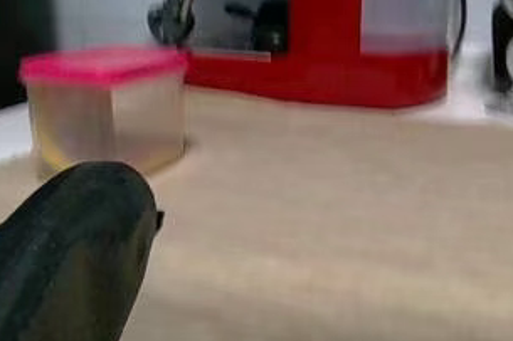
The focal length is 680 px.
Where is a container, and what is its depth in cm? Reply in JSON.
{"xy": [105, 110], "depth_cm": 35.2}
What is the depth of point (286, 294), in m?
0.270
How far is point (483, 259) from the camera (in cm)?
29.3
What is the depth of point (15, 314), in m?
0.063
